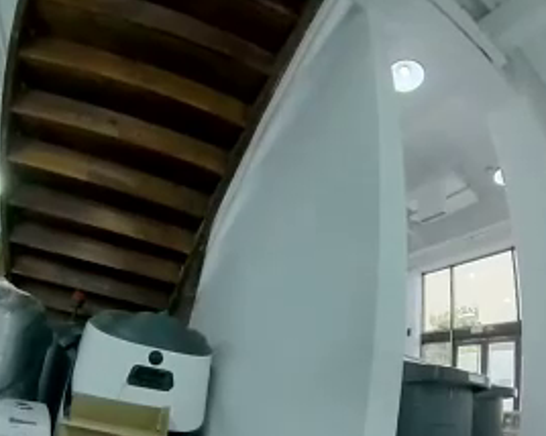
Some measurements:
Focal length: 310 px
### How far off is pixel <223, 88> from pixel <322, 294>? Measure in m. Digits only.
1.21

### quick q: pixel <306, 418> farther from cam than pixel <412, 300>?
No

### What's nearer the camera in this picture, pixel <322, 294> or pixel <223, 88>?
pixel <322, 294>

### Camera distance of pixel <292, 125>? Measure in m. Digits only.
1.53

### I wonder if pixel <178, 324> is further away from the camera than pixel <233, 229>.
No

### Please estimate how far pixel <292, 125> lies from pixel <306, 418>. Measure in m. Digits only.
1.30

